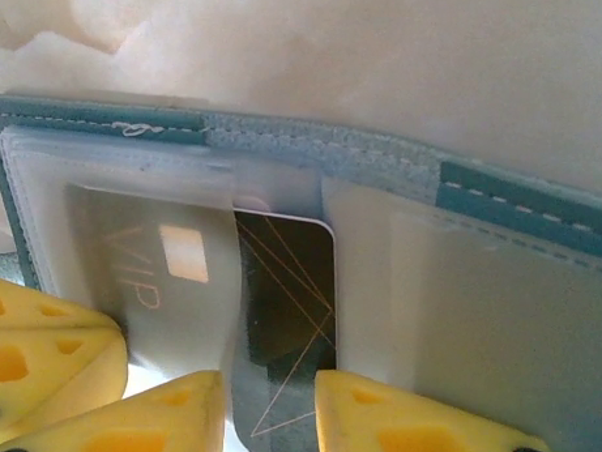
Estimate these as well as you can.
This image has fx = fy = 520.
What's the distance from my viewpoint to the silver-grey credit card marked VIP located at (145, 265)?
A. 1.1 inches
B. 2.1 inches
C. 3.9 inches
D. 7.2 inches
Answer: C. 3.9 inches
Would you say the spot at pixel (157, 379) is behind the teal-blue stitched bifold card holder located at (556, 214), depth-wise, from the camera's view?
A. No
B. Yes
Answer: B. Yes
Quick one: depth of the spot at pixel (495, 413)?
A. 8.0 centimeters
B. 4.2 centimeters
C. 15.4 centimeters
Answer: A. 8.0 centimeters
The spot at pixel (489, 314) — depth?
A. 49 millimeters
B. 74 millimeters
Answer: B. 74 millimeters
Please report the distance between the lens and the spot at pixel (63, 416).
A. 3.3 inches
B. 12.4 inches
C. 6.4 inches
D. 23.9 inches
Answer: A. 3.3 inches
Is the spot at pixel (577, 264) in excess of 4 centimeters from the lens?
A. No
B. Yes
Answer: B. Yes
